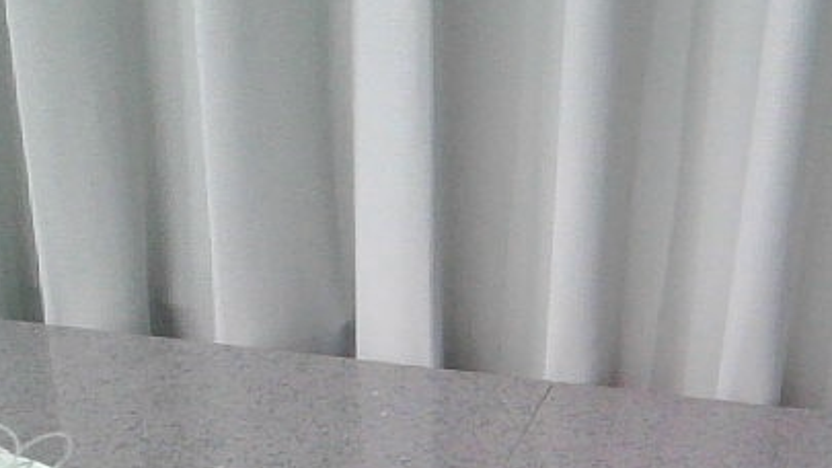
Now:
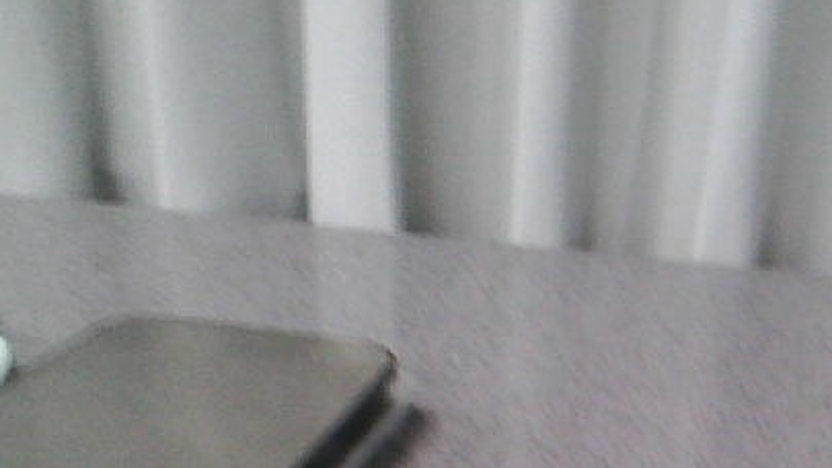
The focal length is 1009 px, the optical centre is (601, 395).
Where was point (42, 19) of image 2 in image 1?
[113, 167]
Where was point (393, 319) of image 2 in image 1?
[433, 460]
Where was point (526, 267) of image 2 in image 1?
[559, 405]
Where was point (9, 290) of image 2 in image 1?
[75, 429]
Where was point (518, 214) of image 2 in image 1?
[551, 350]
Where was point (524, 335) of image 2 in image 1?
out of view
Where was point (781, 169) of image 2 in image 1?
[802, 313]
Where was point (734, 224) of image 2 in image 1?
[757, 365]
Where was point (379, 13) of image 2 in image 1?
[427, 170]
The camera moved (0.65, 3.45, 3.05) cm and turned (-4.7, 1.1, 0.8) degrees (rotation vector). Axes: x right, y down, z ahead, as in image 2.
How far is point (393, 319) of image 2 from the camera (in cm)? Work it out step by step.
Same point in image 1: (433, 460)
Lens distortion: small
Corrected for the turn = (433, 460) rotated by (4.7, -1.1, -0.8) degrees = (414, 380)
Parallax in y = 380 − 319 = 61 px
Pixels from centre = 380 − 395 = -15 px
Depth = (focal length × move down − pixels from centre × move ahead) / parallax = (1009 × 3.45 − (-15) × 3.05) / 61 = (3481.05 − (-45.75)) / 61 = 3526.8 / 61 = 57.8 cm
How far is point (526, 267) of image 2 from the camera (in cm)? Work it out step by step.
Same point in image 1: (559, 405)
Lens distortion: small
Corrected for the turn = (559, 405) rotated by (4.7, -1.1, -0.8) degrees = (539, 323)
Parallax in y = 323 − 267 = 56 px
Pixels from centre = 323 − 395 = -72 px
Depth = (focal length × move down − pixels from centre × move ahead) / parallax = (1009 × 3.45 − (-72) × 3.05) / 56 = (3481.05 − (-219.6)) / 56 = 3700.65 / 56 = 66.1 cm
